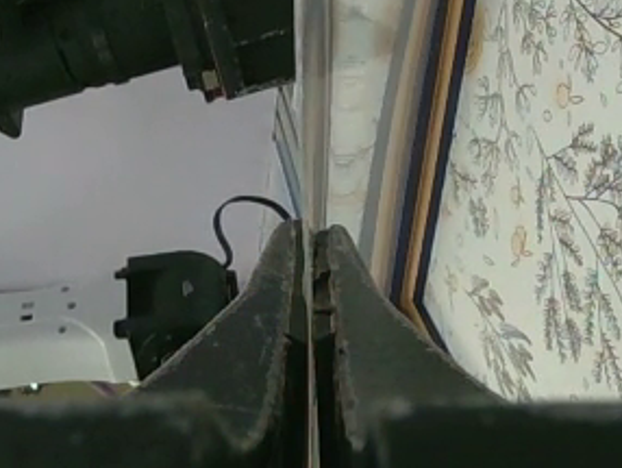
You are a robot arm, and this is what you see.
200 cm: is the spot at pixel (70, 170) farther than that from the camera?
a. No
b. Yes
a. No
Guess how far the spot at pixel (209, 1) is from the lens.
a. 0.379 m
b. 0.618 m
a. 0.379 m
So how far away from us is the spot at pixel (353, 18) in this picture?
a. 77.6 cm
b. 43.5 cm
b. 43.5 cm
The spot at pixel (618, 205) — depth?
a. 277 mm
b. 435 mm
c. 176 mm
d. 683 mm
a. 277 mm
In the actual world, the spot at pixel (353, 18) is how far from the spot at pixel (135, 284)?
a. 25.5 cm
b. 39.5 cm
a. 25.5 cm
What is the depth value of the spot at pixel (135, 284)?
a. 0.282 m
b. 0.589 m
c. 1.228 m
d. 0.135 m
b. 0.589 m
